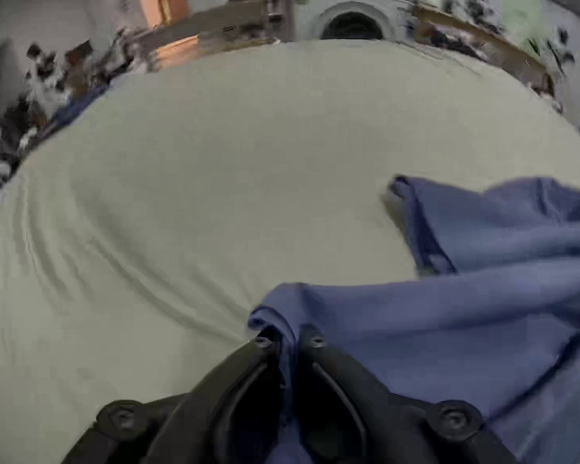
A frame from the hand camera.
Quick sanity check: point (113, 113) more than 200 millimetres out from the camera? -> Yes
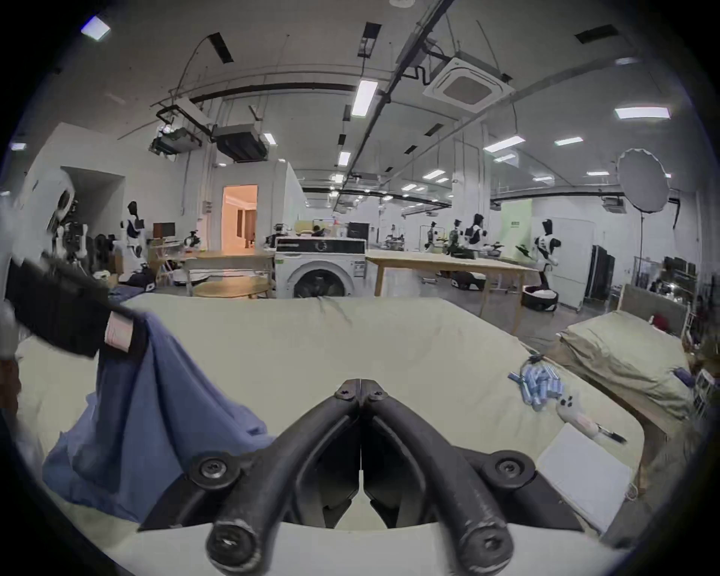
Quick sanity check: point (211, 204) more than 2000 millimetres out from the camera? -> Yes
